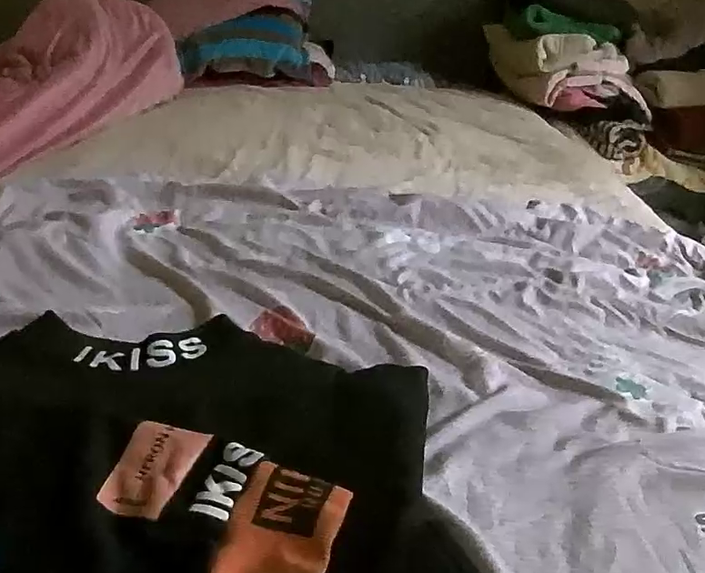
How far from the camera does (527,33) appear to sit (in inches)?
62.40

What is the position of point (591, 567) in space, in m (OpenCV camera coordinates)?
(0.142, 0.142, 0.260)

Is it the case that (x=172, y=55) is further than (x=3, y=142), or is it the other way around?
(x=172, y=55)

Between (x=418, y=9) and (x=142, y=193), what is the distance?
5.093 feet

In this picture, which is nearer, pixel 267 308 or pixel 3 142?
pixel 267 308

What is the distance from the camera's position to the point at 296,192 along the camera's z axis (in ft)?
2.226

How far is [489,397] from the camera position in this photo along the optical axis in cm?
37.4

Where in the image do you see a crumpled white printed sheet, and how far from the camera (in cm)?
[522,343], 44.8 cm

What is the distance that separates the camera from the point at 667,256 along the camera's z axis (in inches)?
25.38

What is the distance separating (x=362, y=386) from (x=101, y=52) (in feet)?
3.725

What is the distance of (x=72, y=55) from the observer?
42.41 inches

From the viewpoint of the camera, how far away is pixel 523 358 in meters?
0.427

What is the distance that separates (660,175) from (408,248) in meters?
1.314

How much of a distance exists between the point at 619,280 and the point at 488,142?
64.2 cm

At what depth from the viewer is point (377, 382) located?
0.345 metres

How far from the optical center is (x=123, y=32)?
49.97 inches

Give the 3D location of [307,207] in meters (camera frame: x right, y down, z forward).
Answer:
(-0.050, -0.091, 0.646)

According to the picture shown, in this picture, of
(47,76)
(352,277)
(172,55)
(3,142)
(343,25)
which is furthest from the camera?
(343,25)
